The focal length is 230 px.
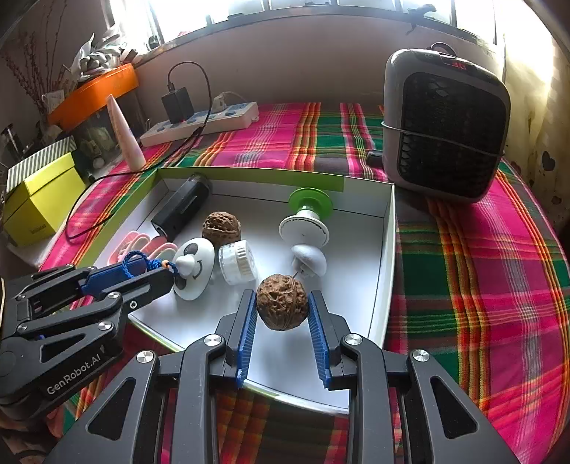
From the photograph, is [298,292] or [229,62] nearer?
[298,292]

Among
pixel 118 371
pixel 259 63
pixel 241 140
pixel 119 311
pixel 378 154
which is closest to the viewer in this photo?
pixel 119 311

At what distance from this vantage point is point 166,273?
0.427 feet

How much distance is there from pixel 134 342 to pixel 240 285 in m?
0.096

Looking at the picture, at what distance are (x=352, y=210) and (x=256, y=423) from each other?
0.536 feet

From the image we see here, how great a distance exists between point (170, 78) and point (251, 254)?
54.5cm

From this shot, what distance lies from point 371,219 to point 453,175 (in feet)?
0.285

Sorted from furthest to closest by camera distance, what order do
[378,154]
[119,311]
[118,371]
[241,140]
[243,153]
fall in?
[241,140]
[243,153]
[378,154]
[118,371]
[119,311]

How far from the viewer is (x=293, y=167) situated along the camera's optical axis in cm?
23.2

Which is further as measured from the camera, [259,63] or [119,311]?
[259,63]

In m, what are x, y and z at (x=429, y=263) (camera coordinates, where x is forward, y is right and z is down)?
(0.140, 0.106, 0.022)

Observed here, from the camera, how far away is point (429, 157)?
0.151 meters

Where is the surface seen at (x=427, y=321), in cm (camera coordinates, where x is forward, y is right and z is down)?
(11.4, 9.1, 5.5)

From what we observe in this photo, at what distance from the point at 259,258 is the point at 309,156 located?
0.140 m

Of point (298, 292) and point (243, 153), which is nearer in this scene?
point (298, 292)

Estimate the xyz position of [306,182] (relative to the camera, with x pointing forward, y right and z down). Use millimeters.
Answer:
(173, 17, -38)

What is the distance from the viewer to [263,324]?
0.131 m

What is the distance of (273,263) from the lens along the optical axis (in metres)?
0.159

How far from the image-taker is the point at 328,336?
7.9cm

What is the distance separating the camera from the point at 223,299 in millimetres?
145

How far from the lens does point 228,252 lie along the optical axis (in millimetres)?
138

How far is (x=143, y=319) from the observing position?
0.140 meters

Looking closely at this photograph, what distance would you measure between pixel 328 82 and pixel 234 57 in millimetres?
214
